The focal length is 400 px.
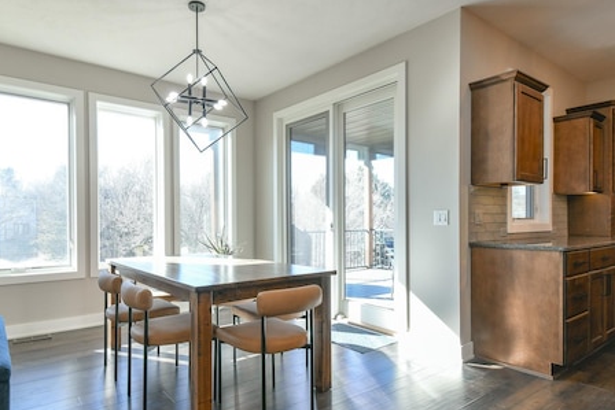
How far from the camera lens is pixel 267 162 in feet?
18.0

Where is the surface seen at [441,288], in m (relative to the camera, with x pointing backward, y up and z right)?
(-3.39, -0.71, 1.10)

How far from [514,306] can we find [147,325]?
8.82ft

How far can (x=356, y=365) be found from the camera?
3090 mm

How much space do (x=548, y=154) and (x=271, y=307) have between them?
385 centimetres

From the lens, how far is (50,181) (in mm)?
3976

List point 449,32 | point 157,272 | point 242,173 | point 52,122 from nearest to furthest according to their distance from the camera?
point 157,272 < point 449,32 < point 52,122 < point 242,173

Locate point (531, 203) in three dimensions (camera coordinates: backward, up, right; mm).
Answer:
(-4446, 0, 2353)

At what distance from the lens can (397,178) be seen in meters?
3.76

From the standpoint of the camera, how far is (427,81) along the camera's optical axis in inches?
141

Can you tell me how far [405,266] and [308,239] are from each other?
1606mm

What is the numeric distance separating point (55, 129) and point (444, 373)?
4.37 meters

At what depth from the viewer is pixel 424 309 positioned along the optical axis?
11.4 ft

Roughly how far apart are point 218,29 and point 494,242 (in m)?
3.06

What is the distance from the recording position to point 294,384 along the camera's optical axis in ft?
8.86

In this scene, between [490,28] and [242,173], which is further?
[242,173]

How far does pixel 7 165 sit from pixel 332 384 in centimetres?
371

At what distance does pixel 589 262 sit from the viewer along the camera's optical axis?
3324 mm

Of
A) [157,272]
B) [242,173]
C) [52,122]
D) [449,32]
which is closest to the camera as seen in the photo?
[157,272]

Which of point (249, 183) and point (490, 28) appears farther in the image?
point (249, 183)

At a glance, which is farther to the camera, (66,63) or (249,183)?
(249,183)

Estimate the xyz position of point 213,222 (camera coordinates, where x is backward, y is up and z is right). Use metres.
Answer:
(-5.31, -0.25, -1.30)

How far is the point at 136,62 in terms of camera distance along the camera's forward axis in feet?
13.9
